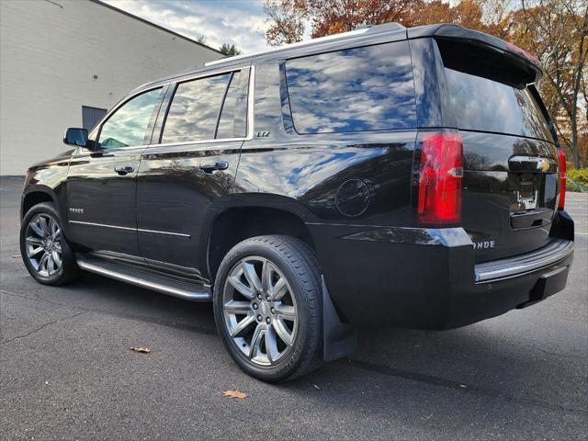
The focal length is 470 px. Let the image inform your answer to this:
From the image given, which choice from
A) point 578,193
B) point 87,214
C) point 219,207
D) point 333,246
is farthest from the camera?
point 578,193

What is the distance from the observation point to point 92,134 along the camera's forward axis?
14.7 feet

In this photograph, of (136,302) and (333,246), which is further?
(136,302)

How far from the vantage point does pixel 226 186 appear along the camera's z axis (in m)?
3.06

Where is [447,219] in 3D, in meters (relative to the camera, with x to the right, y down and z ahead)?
(0.75, -0.01, 2.29)

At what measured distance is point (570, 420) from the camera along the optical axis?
248cm

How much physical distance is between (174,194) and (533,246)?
7.93ft

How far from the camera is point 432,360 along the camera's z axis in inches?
127

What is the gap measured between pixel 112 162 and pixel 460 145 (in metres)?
2.90

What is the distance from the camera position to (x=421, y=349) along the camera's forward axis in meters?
3.42

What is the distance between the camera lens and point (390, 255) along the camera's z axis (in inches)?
93.1

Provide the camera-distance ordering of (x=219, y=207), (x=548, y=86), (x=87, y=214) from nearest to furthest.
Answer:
(x=219, y=207) < (x=87, y=214) < (x=548, y=86)

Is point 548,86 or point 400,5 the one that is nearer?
point 400,5

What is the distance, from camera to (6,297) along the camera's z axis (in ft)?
14.3

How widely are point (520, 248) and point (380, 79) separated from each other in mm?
1280

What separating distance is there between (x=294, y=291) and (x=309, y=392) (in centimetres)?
62

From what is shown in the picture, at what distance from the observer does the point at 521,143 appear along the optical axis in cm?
276

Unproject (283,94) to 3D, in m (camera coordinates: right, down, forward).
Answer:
(-0.07, -0.80, 2.97)

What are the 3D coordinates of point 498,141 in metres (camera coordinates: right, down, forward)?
(1.12, -0.43, 2.57)

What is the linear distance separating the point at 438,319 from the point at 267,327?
3.42ft

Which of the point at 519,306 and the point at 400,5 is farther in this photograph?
the point at 400,5

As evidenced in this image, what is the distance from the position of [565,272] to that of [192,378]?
2441 millimetres

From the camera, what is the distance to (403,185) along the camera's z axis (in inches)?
91.4
